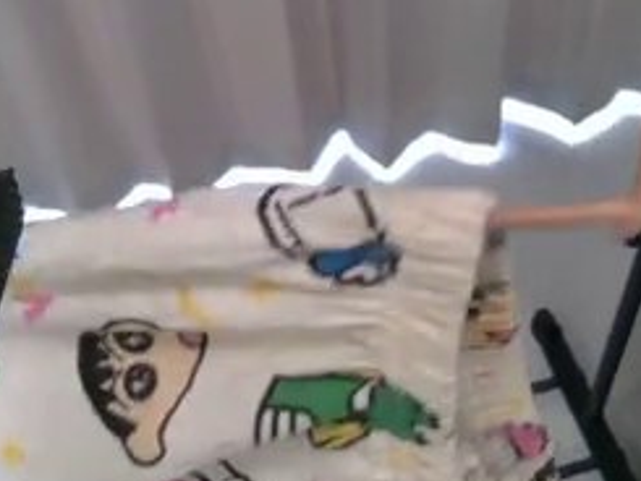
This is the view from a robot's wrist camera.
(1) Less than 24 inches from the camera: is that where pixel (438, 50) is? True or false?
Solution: False.
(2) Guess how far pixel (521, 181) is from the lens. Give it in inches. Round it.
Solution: 65 inches.
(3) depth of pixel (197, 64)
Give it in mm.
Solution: 1314 millimetres.
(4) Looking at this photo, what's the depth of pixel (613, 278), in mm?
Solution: 1509 millimetres.
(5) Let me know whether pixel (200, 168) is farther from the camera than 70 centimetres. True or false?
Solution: True.
